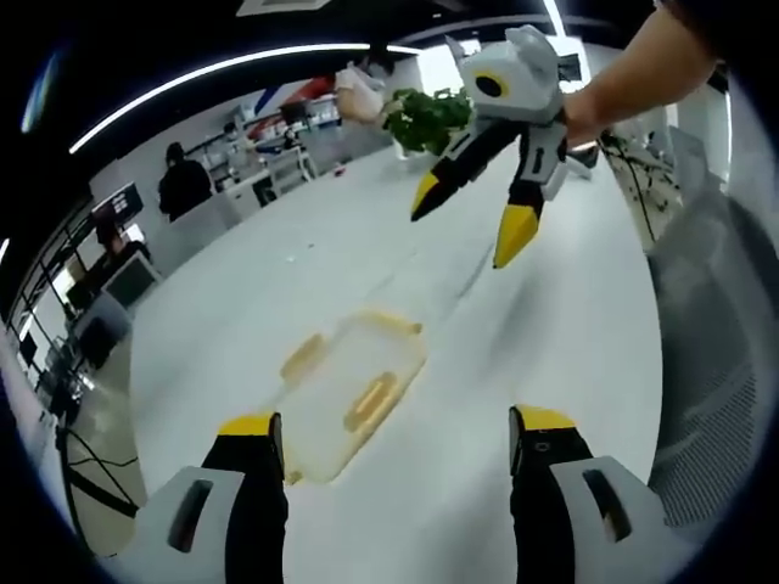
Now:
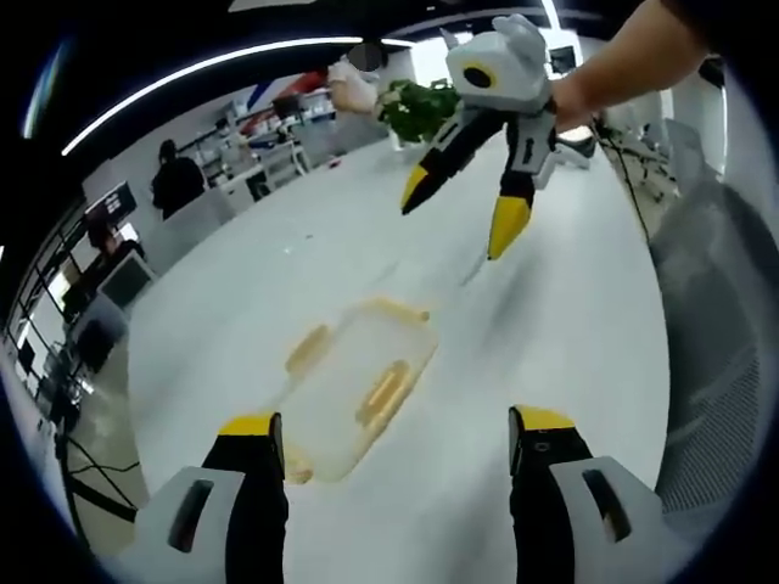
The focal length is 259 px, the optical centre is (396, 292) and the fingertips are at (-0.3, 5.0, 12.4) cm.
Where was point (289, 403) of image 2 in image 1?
[285, 405]
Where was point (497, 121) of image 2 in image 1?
[511, 131]
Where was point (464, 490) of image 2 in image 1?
[459, 496]
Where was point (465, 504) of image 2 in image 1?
[460, 509]
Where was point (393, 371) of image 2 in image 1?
[381, 381]
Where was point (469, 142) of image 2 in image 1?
[481, 152]
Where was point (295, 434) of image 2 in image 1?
[289, 437]
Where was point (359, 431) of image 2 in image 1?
[347, 436]
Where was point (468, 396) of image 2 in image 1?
[456, 407]
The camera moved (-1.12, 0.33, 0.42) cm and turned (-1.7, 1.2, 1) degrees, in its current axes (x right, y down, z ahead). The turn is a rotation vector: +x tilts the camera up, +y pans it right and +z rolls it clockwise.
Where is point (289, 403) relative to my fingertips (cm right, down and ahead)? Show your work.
Match in image 1: (285, 405)
Lens distortion: too large to triangulate
Depth by eye ≈ 21.9 cm
Right of the camera ≈ -10.4 cm
Down from the camera ≈ 10.7 cm
From the fingertips = (right, down, depth) - fingertips = (-10.4, 10.7, 21.9) - (-0.3, 5.0, 12.4) = (-10.1, 5.7, 9.5) cm
Between the fingers? no
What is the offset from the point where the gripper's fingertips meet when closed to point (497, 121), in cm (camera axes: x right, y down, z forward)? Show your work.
Match in image 1: (511, 131)
Lens distortion: too large to triangulate
Depth by eye ≈ 18.6 cm
Right of the camera ≈ 9.3 cm
Down from the camera ≈ -15.7 cm
From the fingertips = (right, down, depth) - fingertips = (9.3, -15.7, 18.6) - (-0.3, 5.0, 12.4) = (9.6, -20.7, 6.2) cm
Between the fingers? no
